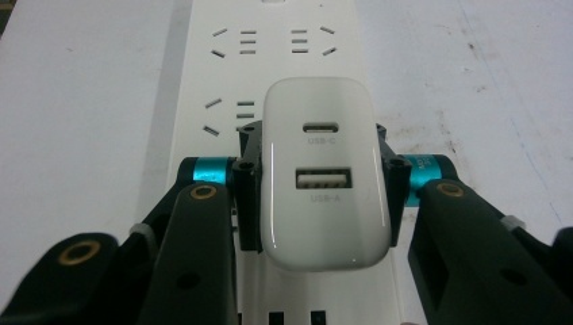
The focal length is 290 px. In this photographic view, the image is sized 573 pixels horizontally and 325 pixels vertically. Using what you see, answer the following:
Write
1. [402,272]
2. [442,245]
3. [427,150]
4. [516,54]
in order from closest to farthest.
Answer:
[442,245] < [402,272] < [427,150] < [516,54]

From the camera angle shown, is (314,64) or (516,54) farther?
(516,54)

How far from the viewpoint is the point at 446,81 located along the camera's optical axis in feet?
0.560

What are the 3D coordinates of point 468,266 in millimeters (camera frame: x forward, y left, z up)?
(54, -34, -19)

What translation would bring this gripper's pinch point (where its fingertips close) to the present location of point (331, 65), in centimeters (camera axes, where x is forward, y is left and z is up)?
(2.5, -1.3, 5.4)

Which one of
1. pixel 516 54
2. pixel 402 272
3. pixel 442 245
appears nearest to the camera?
pixel 442 245

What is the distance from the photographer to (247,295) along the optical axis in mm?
99

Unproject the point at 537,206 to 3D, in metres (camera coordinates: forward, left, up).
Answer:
(0.141, -0.122, -0.021)

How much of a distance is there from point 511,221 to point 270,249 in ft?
0.195

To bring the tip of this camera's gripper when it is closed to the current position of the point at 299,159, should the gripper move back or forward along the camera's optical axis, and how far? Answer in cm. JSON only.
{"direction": "back", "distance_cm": 2.8}

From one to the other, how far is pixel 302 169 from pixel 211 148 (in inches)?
2.05

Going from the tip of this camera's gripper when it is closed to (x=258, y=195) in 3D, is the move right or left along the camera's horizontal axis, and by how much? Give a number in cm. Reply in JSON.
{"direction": "left", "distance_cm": 1.7}

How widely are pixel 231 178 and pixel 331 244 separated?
0.036 m

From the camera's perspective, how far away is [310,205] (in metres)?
0.078

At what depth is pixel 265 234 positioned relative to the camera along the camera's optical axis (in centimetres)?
7.8

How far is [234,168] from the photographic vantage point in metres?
0.082

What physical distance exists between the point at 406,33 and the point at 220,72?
0.125m

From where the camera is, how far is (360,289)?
0.326 feet

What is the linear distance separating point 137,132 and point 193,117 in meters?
0.051

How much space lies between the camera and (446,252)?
62 mm

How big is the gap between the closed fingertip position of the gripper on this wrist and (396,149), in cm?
6.5

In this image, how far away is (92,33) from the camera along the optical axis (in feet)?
0.610

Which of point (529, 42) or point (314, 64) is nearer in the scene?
point (314, 64)

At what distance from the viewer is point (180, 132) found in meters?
0.124

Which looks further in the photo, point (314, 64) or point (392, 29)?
point (392, 29)

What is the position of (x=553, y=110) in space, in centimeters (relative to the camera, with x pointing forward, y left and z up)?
(16.3, -14.9, 2.9)

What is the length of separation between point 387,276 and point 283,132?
6.2 centimetres
